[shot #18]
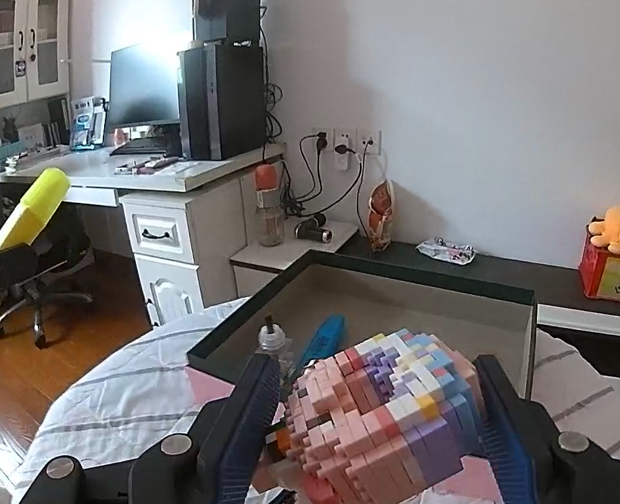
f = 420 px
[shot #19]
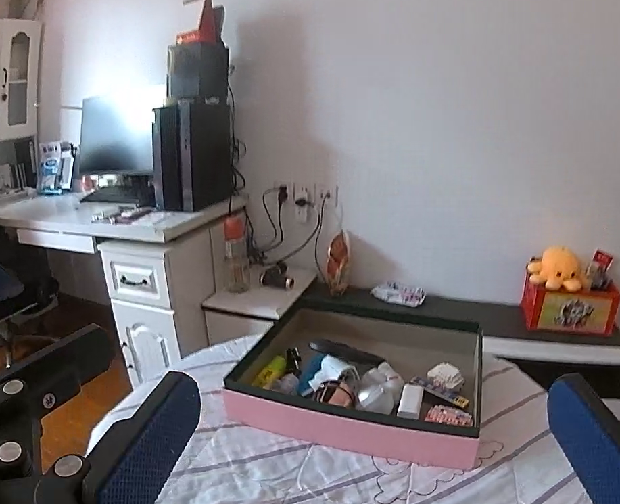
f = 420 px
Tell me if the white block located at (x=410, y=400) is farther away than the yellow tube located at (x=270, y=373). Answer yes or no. No.
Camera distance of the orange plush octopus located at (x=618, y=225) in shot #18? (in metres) ~0.930 m.
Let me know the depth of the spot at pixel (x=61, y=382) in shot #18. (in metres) ~1.382 m.
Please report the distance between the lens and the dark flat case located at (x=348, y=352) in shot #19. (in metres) ~0.490 m.
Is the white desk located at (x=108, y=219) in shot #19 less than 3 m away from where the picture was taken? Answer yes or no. Yes.
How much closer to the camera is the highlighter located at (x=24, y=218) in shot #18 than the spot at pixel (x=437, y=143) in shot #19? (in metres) 1.177 m.
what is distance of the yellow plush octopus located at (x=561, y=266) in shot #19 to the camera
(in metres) ~1.149 m.
